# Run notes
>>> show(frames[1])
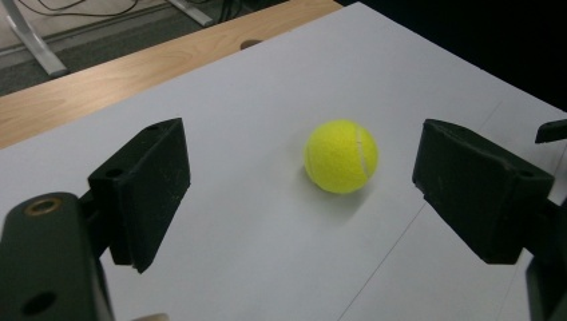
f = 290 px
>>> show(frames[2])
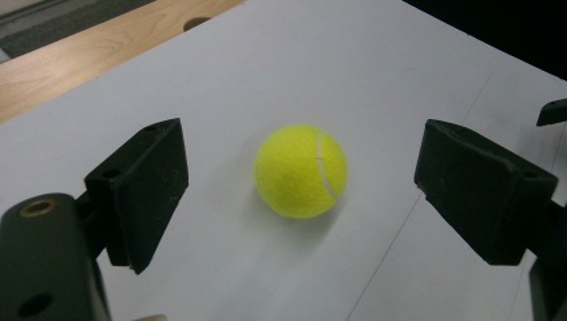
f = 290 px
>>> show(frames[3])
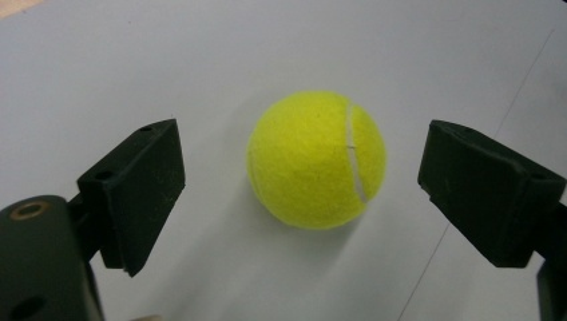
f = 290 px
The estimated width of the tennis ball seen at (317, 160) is six centimetres.
